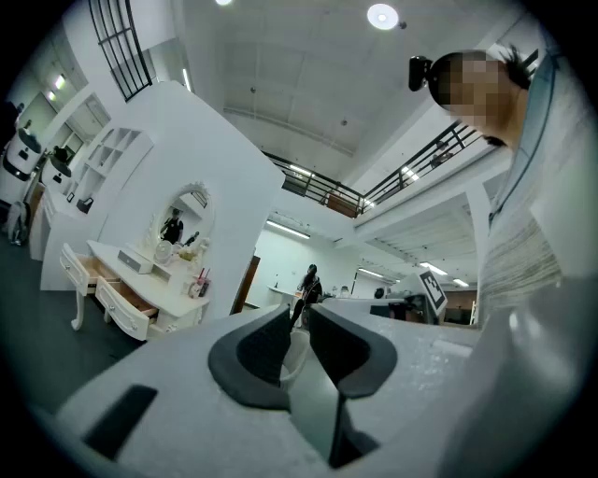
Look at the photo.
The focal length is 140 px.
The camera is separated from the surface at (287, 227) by 409.7 centimetres.
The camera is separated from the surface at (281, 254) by 401.2 centimetres.
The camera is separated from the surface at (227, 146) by 125.6 centimetres.
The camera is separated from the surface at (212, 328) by 6.5 centimetres.
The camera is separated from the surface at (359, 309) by 13.0 centimetres.
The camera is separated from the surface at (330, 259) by 441.2 centimetres.
